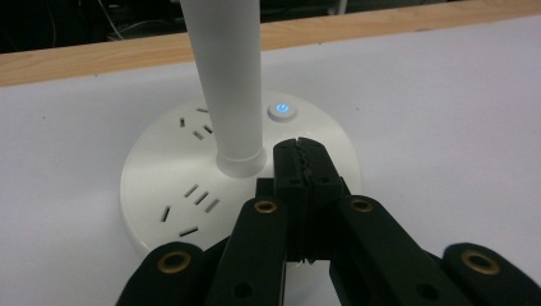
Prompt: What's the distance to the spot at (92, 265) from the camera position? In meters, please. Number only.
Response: 0.133

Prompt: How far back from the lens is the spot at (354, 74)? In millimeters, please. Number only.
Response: 234

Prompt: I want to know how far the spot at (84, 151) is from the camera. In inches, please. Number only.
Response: 7.1

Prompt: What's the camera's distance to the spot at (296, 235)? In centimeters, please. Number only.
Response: 7.9

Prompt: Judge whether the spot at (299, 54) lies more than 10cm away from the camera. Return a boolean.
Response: true

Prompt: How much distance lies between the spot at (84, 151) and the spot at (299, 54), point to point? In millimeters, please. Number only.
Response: 189

